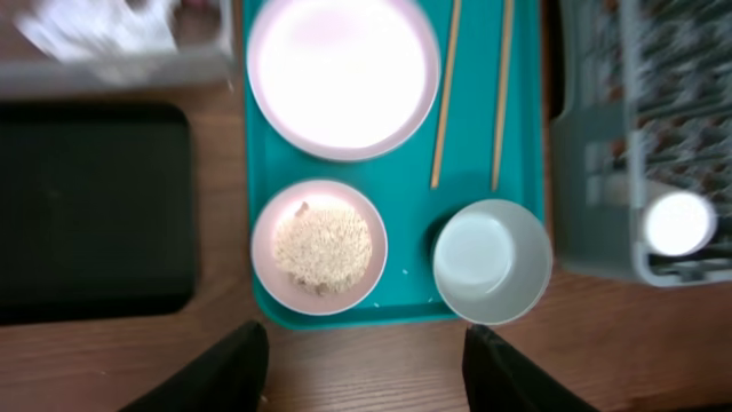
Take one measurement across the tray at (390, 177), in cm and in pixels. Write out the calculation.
Actual size ≈ 30.6 cm
Edge pixels: (248, 172), (542, 157)
Size in pixels = √((542 - 248)² + (172 - 157)²) = 294 px
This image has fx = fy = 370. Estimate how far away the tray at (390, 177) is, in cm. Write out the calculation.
Depth = focal length × actual size / size in pixels = 370 × 30.6 / 294 = 38.5 cm
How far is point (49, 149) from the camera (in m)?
0.340
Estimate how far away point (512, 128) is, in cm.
40.8
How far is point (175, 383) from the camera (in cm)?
6.1
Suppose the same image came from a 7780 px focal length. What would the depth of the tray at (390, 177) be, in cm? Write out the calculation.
Depth = focal length × actual size / size in pixels = 7780 × 30.6 / 294 = 809.8 cm
